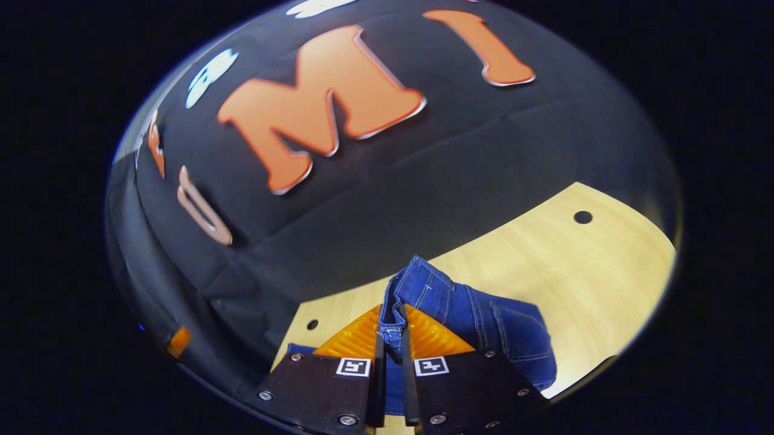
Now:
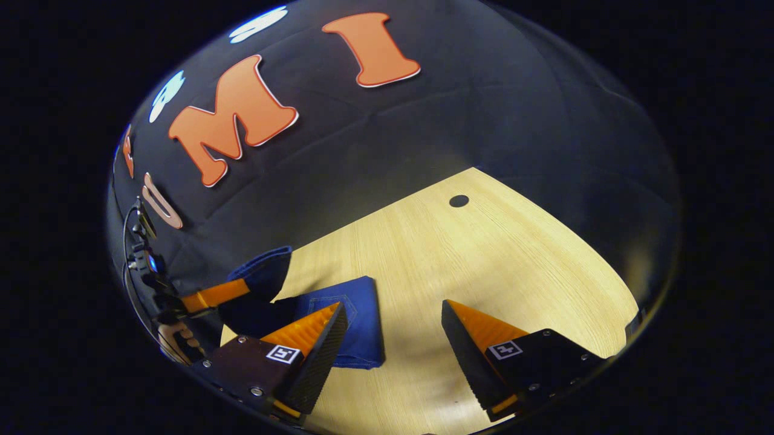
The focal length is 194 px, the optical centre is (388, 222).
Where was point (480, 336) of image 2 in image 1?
on the gripper
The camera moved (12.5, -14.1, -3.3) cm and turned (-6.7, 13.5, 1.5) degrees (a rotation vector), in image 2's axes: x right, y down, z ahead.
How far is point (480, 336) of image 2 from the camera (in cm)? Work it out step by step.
Same point in image 1: it moves with the camera, so can't triangulate
Depth ≈ 8.3 cm
